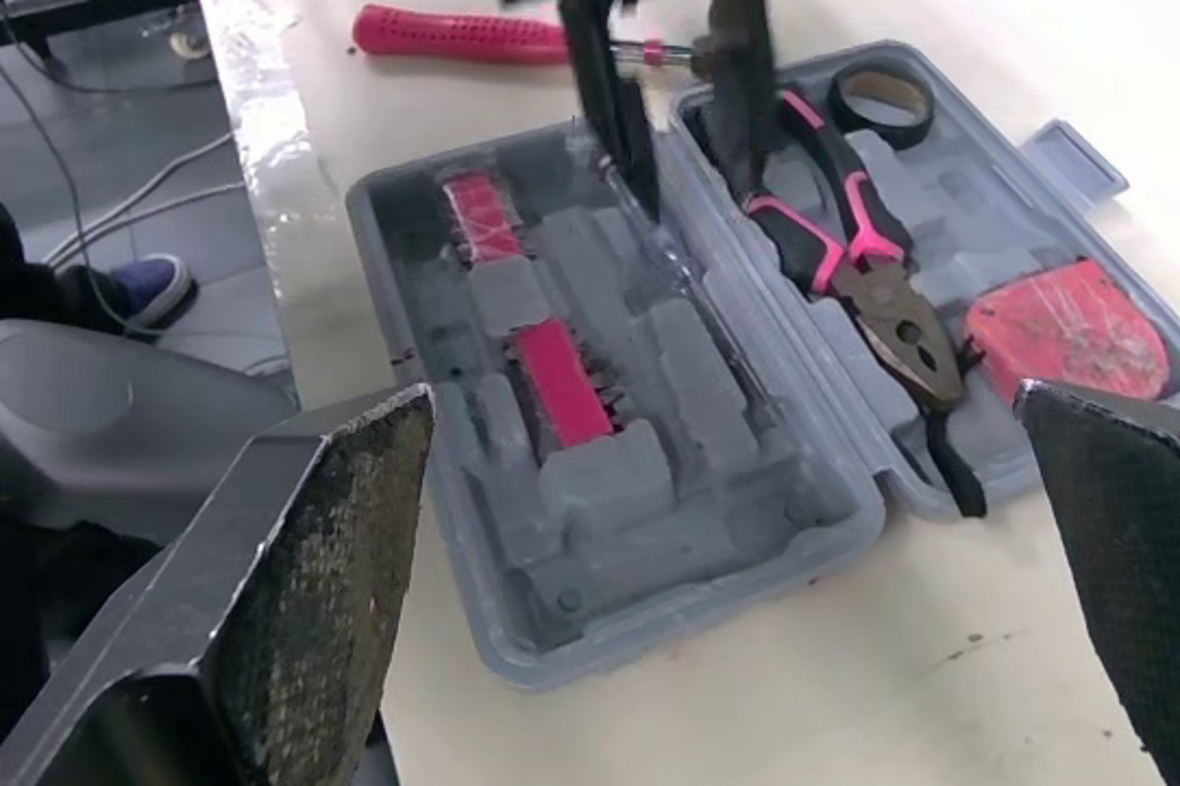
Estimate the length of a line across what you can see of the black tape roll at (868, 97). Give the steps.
Physical size ~ 4.1 cm
Edges: (831, 84), (929, 120)
Size in pixels = sqrt((929 - 831)**2 + (120 - 84)**2) = 104 px
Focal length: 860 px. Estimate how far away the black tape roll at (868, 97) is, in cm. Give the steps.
Depth = focal length * physical size / size in pixels = 860 * 4.1 / 104 = 33.9 cm
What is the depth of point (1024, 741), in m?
0.223
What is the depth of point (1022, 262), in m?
0.300
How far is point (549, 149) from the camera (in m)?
0.325
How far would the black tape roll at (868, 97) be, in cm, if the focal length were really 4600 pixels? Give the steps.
Depth = focal length * physical size / size in pixels = 4600 * 4.1 / 104 = 181.3 cm
